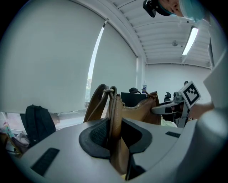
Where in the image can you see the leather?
(137,106)

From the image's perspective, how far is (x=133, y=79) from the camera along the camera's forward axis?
176.9 centimetres

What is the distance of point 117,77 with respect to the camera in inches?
43.79

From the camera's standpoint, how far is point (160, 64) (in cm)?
216.9

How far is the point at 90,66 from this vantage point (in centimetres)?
66.8

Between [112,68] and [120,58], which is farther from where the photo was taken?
[120,58]

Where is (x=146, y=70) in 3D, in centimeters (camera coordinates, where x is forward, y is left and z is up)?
(263.6, -181.4, 111.9)

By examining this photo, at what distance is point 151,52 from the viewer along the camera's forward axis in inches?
73.19

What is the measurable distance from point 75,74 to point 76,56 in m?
0.22

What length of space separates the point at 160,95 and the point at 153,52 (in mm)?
2073

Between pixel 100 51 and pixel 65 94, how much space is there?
78.9 cm

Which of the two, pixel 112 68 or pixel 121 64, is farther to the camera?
pixel 121 64

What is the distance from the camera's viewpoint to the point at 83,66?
23.40 inches

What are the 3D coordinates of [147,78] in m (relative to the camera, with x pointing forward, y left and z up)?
(2.587, -1.808, 0.675)

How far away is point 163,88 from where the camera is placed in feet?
6.93

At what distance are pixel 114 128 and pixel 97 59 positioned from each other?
865 mm

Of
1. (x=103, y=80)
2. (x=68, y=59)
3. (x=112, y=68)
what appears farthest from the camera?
(x=112, y=68)

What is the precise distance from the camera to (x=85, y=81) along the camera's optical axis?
65.2 centimetres
